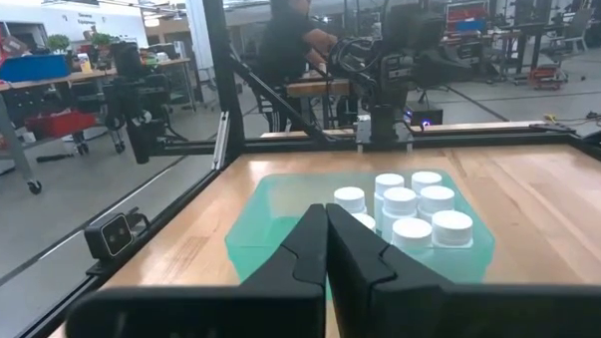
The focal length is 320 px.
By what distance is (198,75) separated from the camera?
4.754 meters

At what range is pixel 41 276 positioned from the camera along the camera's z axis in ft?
5.375

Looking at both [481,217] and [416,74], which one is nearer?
[481,217]

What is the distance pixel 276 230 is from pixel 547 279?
1.026ft

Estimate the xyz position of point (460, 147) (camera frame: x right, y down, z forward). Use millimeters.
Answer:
(353, -48, 711)

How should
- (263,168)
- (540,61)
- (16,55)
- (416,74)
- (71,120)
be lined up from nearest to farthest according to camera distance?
(416,74) → (263,168) → (16,55) → (71,120) → (540,61)

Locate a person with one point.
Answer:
[291, 39]

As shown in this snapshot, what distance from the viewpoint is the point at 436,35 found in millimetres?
555

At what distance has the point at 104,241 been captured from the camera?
0.403 meters

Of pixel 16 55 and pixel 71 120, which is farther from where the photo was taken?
pixel 71 120

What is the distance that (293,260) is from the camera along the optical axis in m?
0.065

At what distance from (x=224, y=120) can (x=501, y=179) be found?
583 mm

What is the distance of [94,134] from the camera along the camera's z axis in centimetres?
446.3

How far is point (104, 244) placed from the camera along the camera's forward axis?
1.323 ft

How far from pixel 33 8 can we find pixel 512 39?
5.916 metres

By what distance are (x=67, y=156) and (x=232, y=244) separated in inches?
174.96

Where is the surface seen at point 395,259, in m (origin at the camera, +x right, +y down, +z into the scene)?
(0.019, 0.018, 0.065)

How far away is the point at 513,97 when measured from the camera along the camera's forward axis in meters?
4.597
